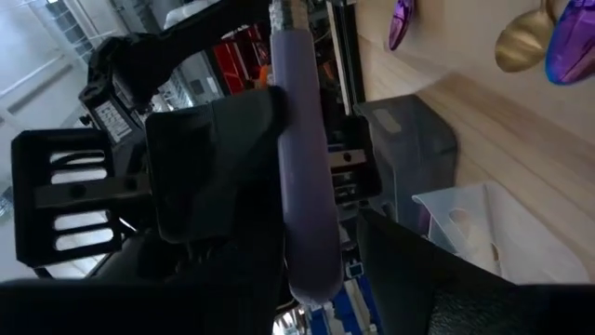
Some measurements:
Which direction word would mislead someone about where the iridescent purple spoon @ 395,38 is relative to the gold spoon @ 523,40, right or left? right
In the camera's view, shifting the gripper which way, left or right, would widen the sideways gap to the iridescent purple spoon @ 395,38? left
